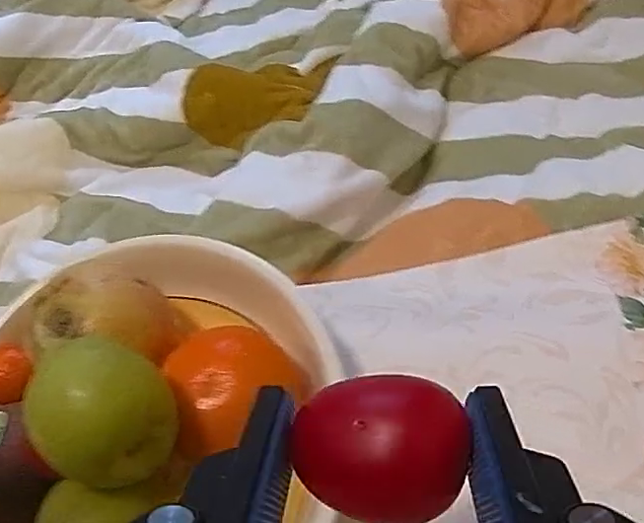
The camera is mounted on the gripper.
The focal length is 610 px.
the point at (573, 313) camera range	0.260 meters
line length the point at (444, 230) to the point at (218, 371)	0.305 meters
sensor-to-point at (444, 230) distance	0.485 meters
the point at (218, 371) camera depth	0.221 meters
